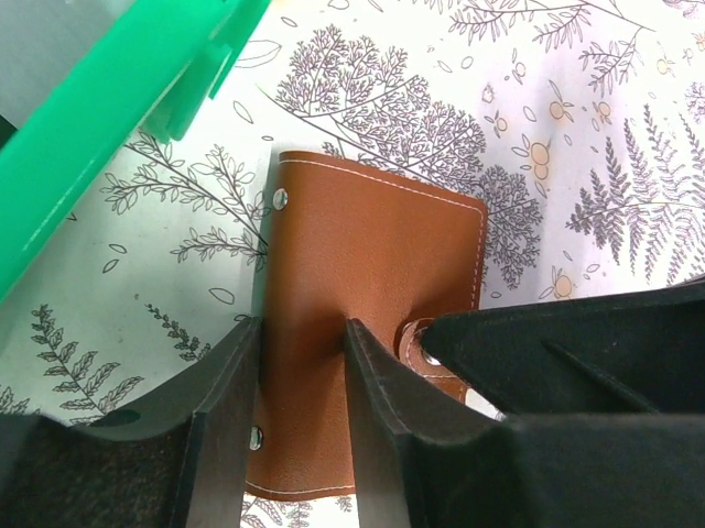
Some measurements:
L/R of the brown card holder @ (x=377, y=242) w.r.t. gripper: right
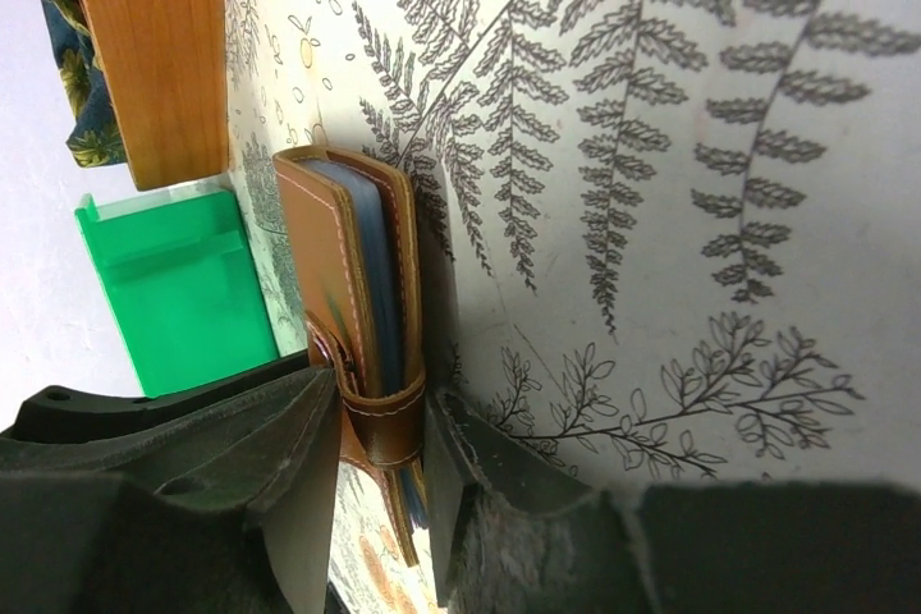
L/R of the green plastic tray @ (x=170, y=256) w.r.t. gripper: left
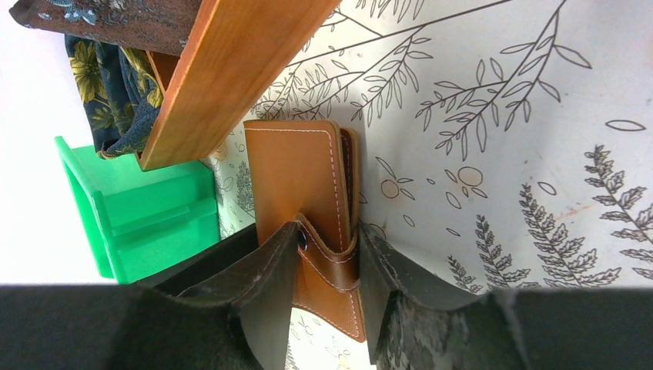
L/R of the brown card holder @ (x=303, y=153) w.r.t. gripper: left
